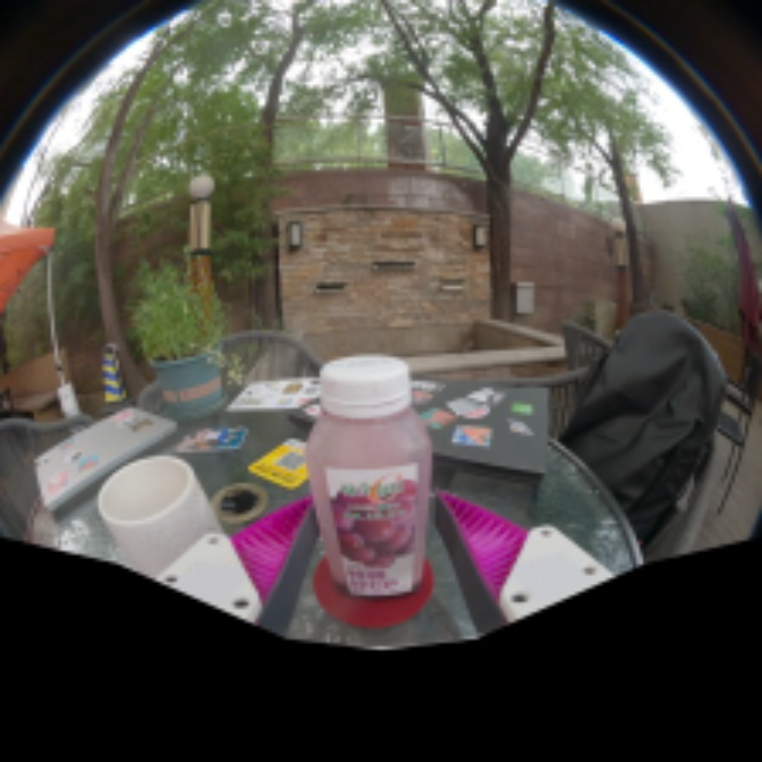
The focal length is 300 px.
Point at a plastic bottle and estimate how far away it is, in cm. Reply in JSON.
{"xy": [369, 454], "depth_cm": 11.9}
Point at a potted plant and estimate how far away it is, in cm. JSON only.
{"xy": [195, 365], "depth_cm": 43.3}
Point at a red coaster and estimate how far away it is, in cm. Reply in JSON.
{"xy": [358, 614], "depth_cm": 14.7}
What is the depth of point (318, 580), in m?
0.175
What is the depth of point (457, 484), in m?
0.287
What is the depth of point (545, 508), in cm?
23.5
